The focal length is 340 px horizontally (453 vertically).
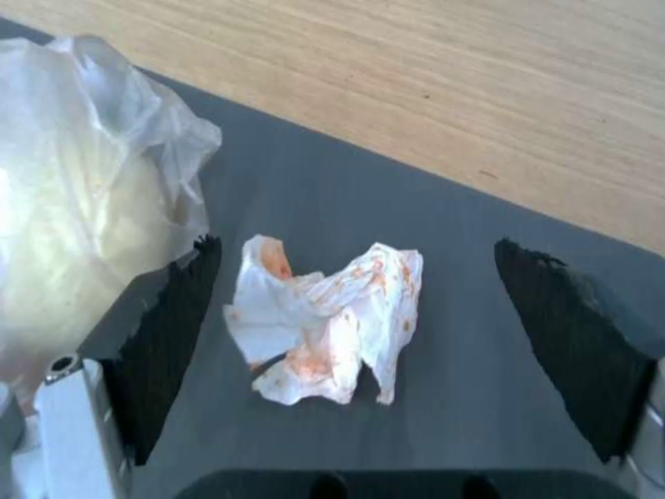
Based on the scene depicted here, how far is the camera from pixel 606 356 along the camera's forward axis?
78 mm

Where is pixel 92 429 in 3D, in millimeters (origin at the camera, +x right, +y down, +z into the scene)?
(-44, 24, 60)

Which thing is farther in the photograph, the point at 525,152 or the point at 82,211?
the point at 525,152

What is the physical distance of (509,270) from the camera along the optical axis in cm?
11.6

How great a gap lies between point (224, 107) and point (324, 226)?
78 millimetres

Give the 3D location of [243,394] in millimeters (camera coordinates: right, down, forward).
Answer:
(-38, 45, 140)

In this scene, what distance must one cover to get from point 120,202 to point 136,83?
3.9 cm

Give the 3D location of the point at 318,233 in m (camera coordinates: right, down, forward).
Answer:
(-0.008, -0.006, 0.173)

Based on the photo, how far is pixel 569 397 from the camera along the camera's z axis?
89 millimetres

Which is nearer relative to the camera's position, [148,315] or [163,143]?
[148,315]

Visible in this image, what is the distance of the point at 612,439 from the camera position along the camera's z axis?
7.6 centimetres

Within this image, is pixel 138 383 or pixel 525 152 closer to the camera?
pixel 138 383

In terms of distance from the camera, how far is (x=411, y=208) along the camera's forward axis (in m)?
0.190

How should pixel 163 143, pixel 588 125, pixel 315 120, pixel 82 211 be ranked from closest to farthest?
pixel 82 211, pixel 163 143, pixel 315 120, pixel 588 125

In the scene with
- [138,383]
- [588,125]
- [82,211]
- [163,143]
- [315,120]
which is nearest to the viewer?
[138,383]

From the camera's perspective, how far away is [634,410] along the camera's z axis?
0.238 feet

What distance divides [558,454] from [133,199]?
0.197 m

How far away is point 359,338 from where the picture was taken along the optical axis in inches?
5.63

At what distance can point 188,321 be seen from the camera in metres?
0.099

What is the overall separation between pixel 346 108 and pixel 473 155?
0.085m

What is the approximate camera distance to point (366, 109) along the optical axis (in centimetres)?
21.6

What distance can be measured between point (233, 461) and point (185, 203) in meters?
0.081

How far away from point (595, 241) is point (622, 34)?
199 millimetres
